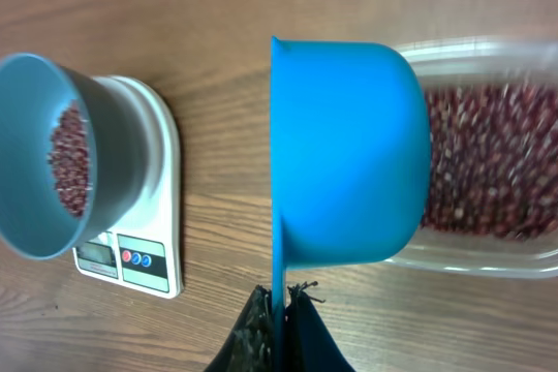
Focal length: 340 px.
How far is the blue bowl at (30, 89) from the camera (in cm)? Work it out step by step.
Real span ≈ 16.4 cm
Opposite edges: (6, 58), (95, 236)
Apparent span = √((95 - 6)² + (236 - 58)²) = 199 px
Depth = focal length · real span / apparent span = 340 · 16.4 / 199 = 28.0 cm
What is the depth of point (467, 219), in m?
0.203
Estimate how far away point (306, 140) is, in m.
0.084
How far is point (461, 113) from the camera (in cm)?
20.1
